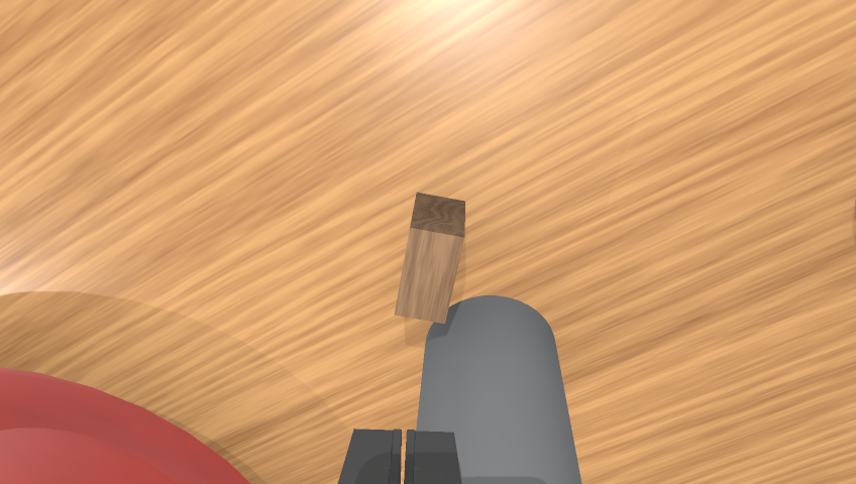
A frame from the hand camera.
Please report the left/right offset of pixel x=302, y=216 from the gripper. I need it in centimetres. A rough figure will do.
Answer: Left by 4 cm
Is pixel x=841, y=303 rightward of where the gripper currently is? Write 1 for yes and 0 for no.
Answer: 1
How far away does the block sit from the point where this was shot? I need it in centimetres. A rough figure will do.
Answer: 20 cm
